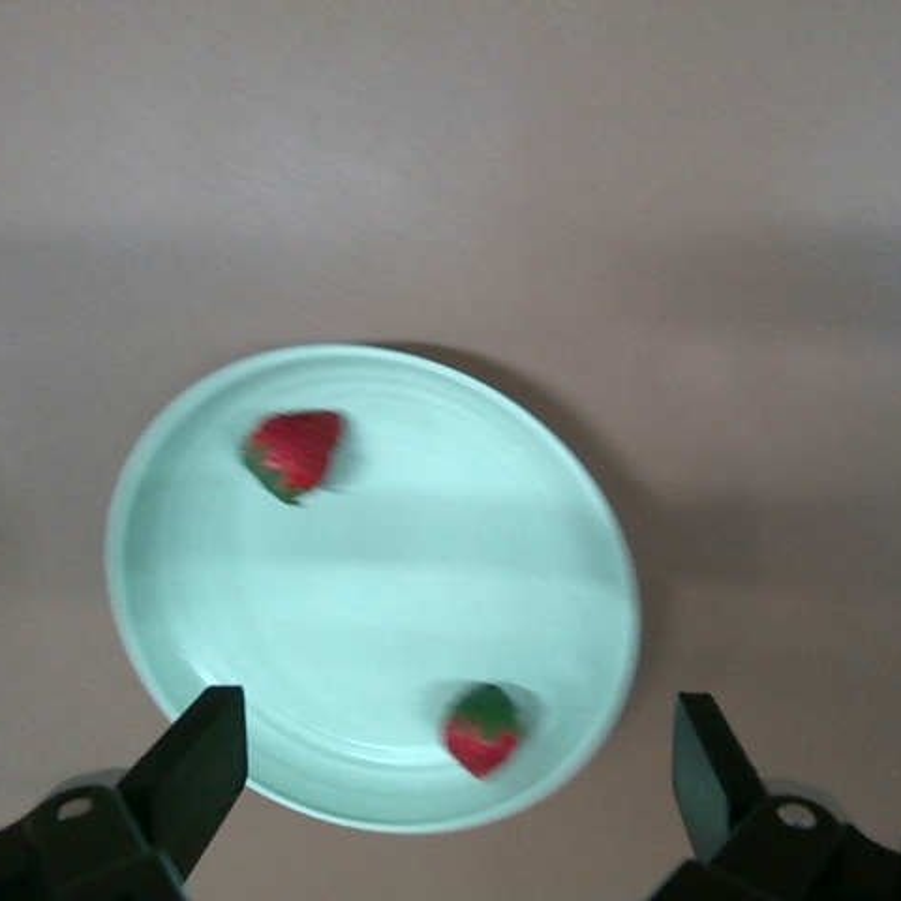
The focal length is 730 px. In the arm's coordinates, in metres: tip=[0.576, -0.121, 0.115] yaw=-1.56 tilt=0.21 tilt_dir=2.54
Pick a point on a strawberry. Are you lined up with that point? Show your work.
Strawberry: at (290, 445)
Where the gripper would land: (517, 546)
Error right in the picture ~ -0.076 m
Error up in the picture ~ 0.044 m
Picture right, in the arm's axes = (cos(yaw), sin(yaw)) = (cos(-1.56), sin(-1.56)) = (0.011, -1.000)
Picture up, in the arm's axes = (-sin(yaw), cos(yaw)) = (1.000, 0.011)
Move = error right * picture right + error up * picture up = -0.076 * (0.011, -1.000) + 0.044 * (1.000, 0.011) = (0.043, 0.076) m
New position = tip + move = (0.576, -0.121) + (0.043, 0.076) = (0.619, -0.045) m
Length of the move = sqrt(0.043**2 + 0.076**2) = 0.087 m
Lined up (within 0.02 m)? 0.087 >= 0.02, so no
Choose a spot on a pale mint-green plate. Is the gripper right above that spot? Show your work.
Pale mint-green plate: at (457, 558)
Where the gripper would land: (517, 546)
Error right in the picture ~ -0.024 m
Error up in the picture ~ -0.007 m
Picture right, in the arm's axes = (cos(yaw), sin(yaw)) = (cos(-1.56), sin(-1.56)) = (0.011, -1.000)
Picture up, in the arm's axes = (-sin(yaw), cos(yaw)) = (1.000, 0.011)
Move = error right * picture right + error up * picture up = -0.024 * (0.011, -1.000) + (-0.007) * (1.000, 0.011) = (-0.007, 0.024) m
New position = tip + move = (0.576, -0.121) + (-0.007, 0.024) = (0.569, -0.097) m
Length of the move = sqrt((-0.007)**2 + 0.024**2) = 0.025 m
Lined up (within 0.02 m)? 0.025 >= 0.02, so no
